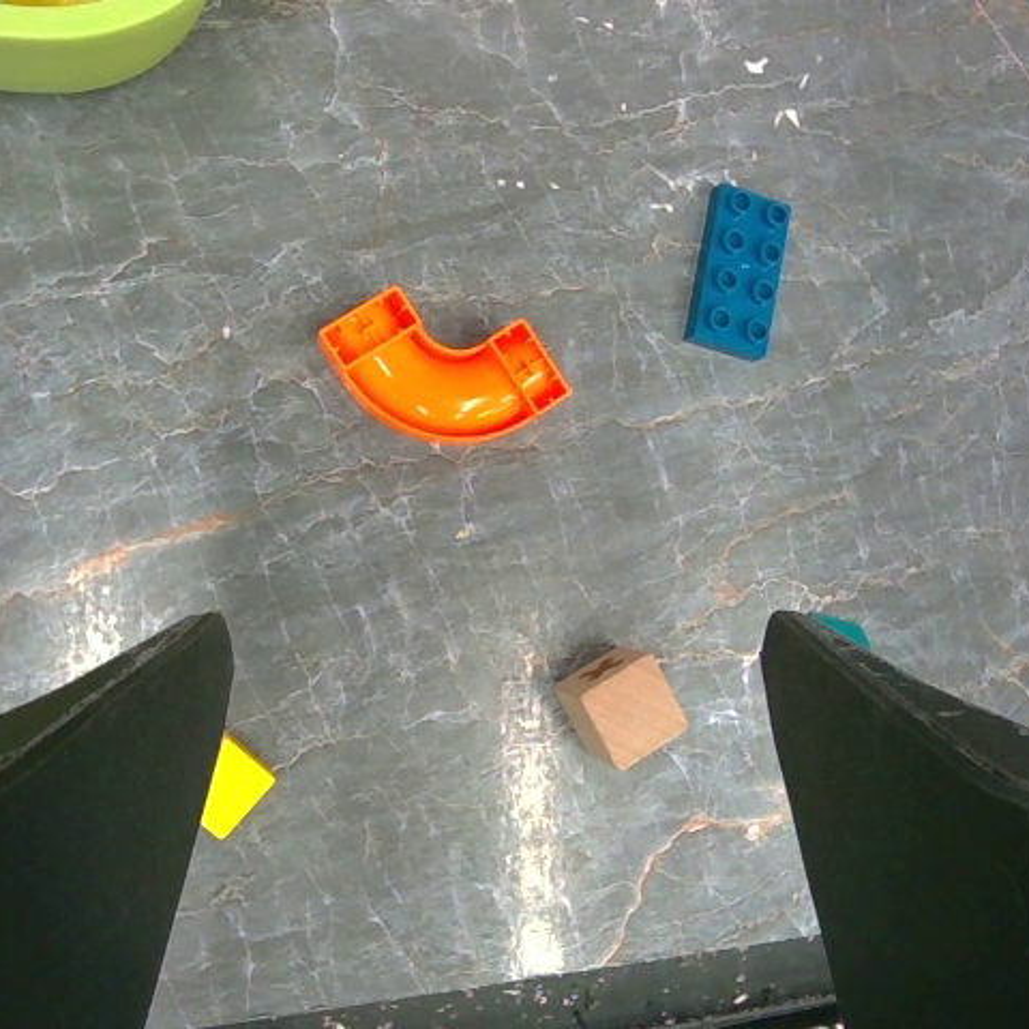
<question>What's the depth to the table at [496, 644]? (in cm)</question>
<answer>about 33.4 centimeters</answer>
<question>Tell me how wide the wooden cube is. (in cm)</question>
<answer>about 3.6 centimeters</answer>
